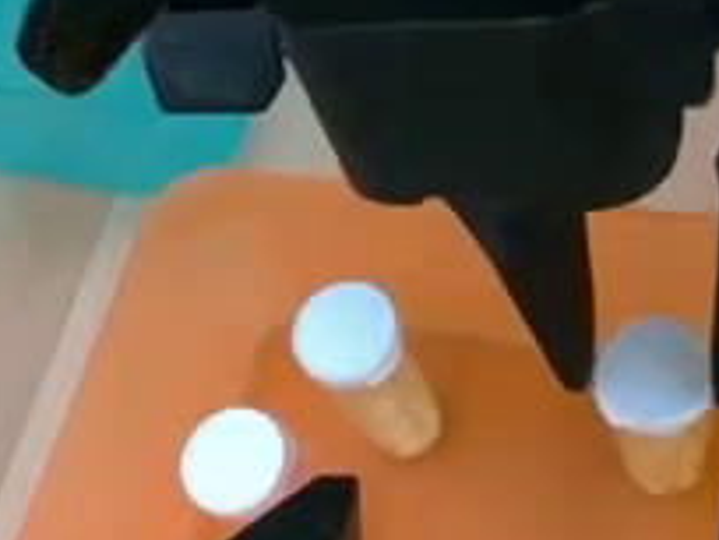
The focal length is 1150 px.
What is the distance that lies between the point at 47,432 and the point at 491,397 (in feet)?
0.48

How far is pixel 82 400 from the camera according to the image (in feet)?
0.97

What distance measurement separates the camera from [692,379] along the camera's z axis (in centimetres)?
24.9

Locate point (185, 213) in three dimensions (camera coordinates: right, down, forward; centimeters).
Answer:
(-4.7, -1.5, 31.6)

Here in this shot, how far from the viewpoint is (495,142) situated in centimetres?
15.6

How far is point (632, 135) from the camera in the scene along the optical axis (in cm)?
15.1

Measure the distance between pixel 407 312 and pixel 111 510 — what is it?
102mm

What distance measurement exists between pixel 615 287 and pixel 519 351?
0.04 m

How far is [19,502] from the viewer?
1.186 ft

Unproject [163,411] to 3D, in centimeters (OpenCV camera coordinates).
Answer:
(-5.6, 4.1, 33.5)

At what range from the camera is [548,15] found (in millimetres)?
140

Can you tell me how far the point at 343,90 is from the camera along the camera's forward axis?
0.16 m

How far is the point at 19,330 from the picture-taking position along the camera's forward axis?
39.6 centimetres

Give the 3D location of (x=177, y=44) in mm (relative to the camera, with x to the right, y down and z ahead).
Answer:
(-35, -44, 229)

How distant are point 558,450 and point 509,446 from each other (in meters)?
0.01

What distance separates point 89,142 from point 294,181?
0.10 m

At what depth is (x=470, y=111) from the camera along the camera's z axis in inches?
6.05
